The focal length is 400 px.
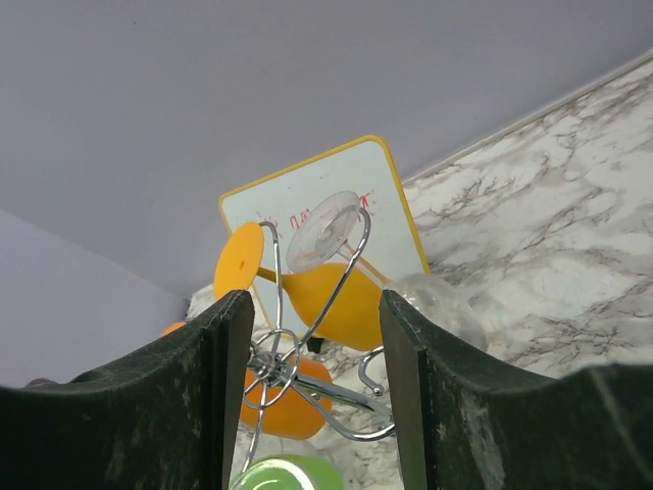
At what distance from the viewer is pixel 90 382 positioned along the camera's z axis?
6.7 cm

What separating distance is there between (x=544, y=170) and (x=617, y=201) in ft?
0.388

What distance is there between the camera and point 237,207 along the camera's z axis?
678 mm

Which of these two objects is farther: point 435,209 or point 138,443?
point 435,209

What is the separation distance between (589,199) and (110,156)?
2.598ft

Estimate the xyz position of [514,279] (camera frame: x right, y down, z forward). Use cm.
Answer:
(25.2, 4.2, 54.1)

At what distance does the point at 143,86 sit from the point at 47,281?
509 mm

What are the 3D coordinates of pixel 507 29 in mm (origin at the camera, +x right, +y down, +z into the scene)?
(261, -321, 579)

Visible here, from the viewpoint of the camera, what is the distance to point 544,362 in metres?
0.465

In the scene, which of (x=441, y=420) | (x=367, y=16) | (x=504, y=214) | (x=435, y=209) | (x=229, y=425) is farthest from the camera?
(x=435, y=209)

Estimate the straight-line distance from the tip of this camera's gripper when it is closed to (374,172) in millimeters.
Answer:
379

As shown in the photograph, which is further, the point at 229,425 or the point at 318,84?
the point at 318,84

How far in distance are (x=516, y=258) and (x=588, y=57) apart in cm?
34.7

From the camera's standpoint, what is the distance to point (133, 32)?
0.564 meters

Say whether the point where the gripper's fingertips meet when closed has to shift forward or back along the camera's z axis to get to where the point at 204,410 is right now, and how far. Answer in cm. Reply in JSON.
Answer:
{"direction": "back", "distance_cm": 5.6}

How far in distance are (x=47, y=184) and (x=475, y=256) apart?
816mm

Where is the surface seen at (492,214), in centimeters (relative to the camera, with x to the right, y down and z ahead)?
(25.2, -5.1, 61.9)

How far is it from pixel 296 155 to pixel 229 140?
0.124 metres

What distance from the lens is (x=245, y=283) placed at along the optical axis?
1.035ft

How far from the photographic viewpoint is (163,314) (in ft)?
3.475

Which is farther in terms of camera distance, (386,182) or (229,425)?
(386,182)

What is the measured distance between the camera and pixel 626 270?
0.461 metres

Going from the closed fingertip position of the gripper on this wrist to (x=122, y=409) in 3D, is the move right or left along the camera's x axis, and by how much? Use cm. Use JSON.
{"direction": "left", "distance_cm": 2.4}

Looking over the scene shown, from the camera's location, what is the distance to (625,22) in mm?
576

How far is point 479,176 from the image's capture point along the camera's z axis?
677 mm

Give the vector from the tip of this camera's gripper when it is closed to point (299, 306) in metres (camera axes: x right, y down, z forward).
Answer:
(-0.022, 0.034, 0.218)

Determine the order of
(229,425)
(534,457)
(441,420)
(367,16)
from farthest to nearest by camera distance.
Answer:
(367,16) > (229,425) > (441,420) > (534,457)
